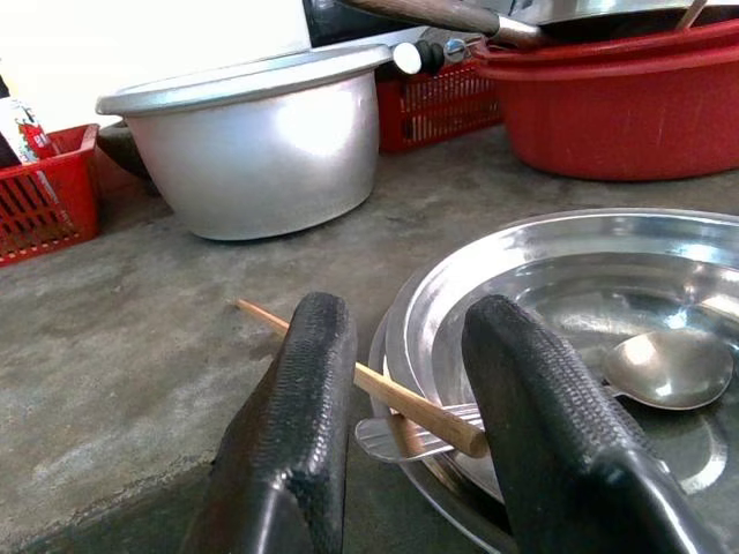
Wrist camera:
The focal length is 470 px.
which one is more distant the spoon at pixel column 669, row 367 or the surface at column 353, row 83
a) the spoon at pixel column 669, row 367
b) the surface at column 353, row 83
b

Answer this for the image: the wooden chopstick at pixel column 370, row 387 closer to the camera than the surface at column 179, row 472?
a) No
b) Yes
b

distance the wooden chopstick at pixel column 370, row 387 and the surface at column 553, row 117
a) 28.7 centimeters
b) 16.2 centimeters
a

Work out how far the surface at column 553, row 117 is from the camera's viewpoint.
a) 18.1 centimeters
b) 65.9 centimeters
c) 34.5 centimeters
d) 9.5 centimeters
c

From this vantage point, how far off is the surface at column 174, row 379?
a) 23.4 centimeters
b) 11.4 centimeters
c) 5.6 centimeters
a

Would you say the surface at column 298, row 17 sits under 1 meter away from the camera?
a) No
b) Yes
b

